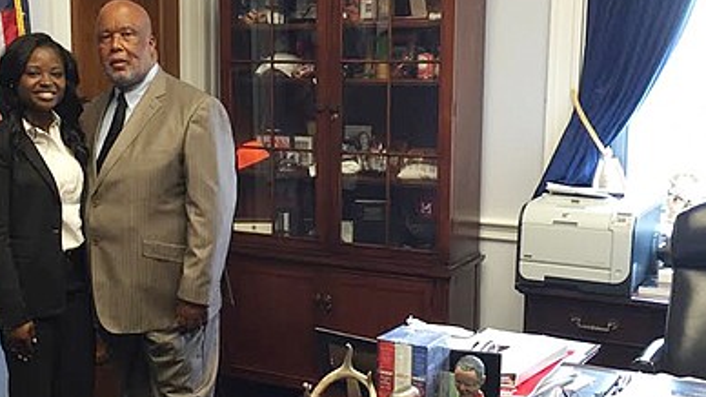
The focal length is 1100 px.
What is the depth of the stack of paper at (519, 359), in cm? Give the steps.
Edges: (476, 339), (573, 352)
True size: about 22.9 cm
Size in pixels = sqrt((573 - 476)^2 + (352 - 339)^2) = 98 px
Distance from the camera = focal length * true size / size in pixels = 1100 * 22.9 / 98 = 257.0 cm
